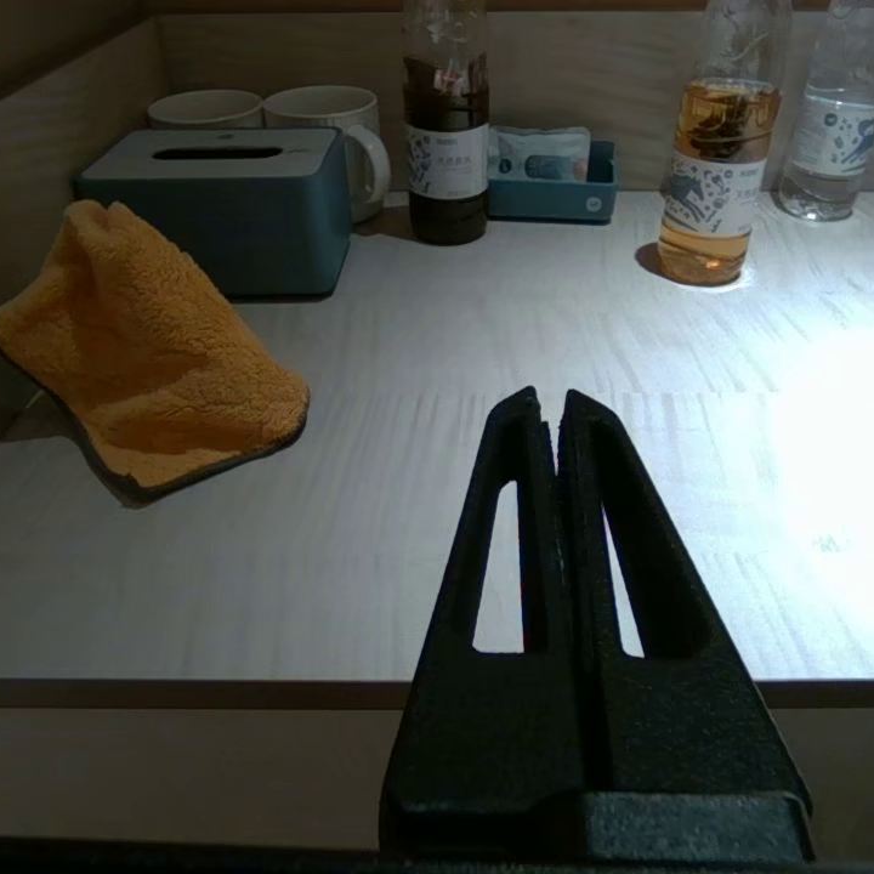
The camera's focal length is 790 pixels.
Teleop here, how wide is the orange fleece cloth so I can set the jaws, in mm? A rough figure will do.
144 mm
what is distance of the orange fleece cloth to the camera
Use mm. A rough figure will do.
398 mm
